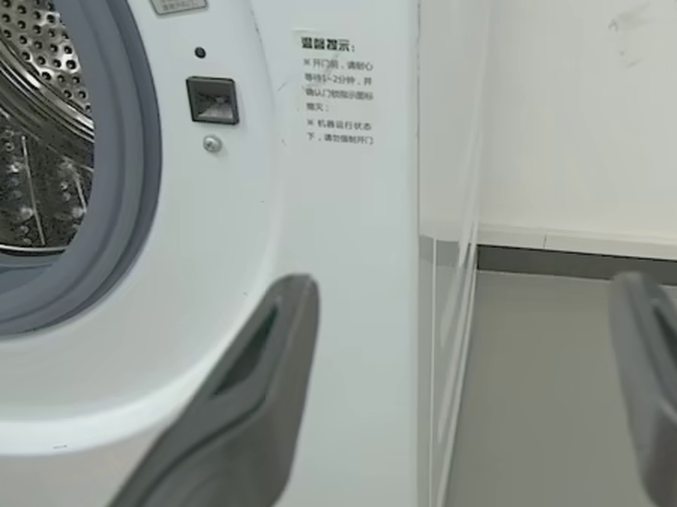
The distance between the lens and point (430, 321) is 42.6 cm.
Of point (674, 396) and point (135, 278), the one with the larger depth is point (135, 278).
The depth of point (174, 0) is 33.8 cm.
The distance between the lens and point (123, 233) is 41.6 cm.
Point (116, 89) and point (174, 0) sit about 5.5 cm from each other.
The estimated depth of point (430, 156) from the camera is 36.1 cm.
